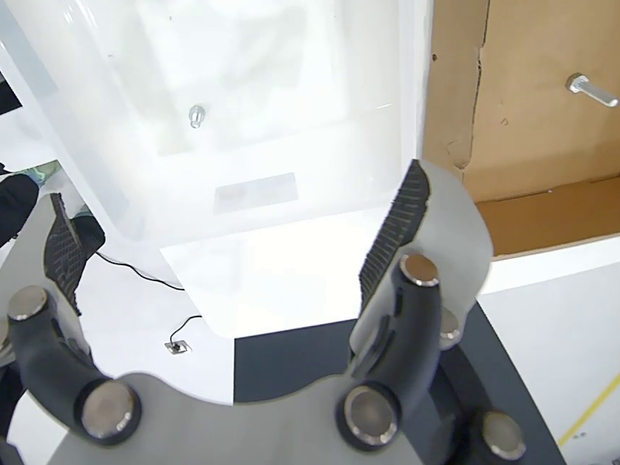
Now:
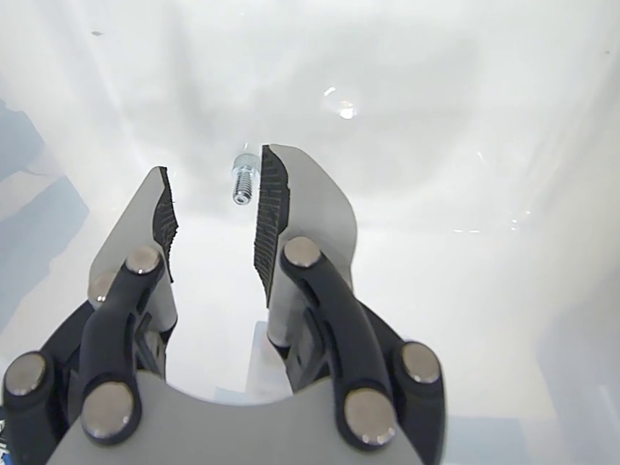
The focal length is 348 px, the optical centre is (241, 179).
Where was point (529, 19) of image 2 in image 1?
[299, 10]
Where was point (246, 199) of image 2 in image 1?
[197, 126]
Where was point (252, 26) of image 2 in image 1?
[184, 39]
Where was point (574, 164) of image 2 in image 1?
[362, 74]
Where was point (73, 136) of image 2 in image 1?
[100, 120]
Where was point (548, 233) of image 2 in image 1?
[375, 121]
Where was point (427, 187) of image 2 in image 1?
[296, 106]
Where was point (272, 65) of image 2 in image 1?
[197, 56]
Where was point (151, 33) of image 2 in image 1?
[138, 52]
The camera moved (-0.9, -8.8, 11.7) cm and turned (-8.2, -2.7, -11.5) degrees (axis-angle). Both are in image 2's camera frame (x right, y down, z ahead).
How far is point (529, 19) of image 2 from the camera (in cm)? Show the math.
Same point in image 1: (299, 10)
Lens distortion: too large to triangulate
Depth by eye ≈ 9.4 cm
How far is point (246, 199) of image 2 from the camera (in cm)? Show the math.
Same point in image 1: (197, 126)
Lens distortion: small
Without the rotation = (197, 126) rotated by (8.2, 2.7, 11.5) degrees = (229, 68)
Shift in y = 68 - 199 = -131 px
Pixels from centre = 68 - 179 = -111 px
Depth = (focal length · move down - pixels from centre · move ahead) / shift = (348 · (-8.8) - (-111) · 11.7) / (-131) = (-3062.4 - (-1298.7)) / (-131) = -1763.7 / (-131) = 13.5 cm
